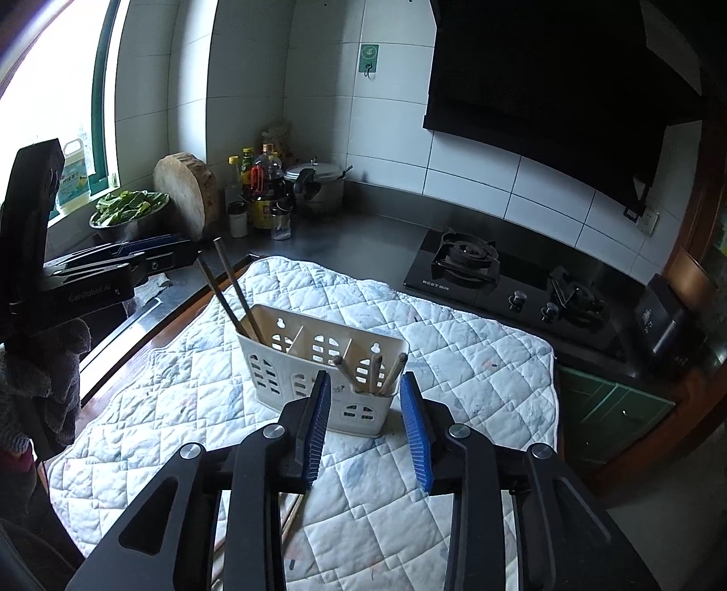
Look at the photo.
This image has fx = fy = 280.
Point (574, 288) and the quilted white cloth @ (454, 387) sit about 61.1 cm from each other.
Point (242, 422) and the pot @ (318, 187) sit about 76.9 cm from each other.
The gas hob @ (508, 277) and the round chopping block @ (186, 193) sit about 101.2 cm from each other.
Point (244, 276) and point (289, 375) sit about 41.7 cm from each other.
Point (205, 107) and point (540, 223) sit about 124.1 cm from each other.
